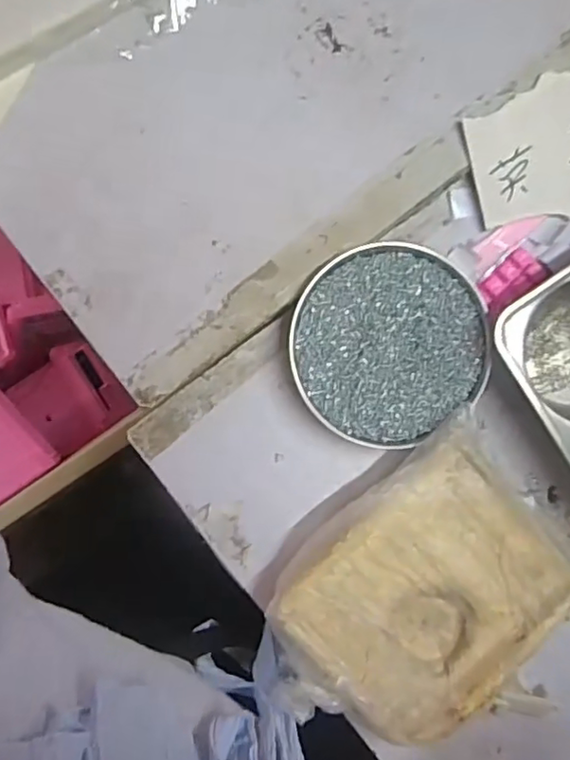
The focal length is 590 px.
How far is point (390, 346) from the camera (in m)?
0.400
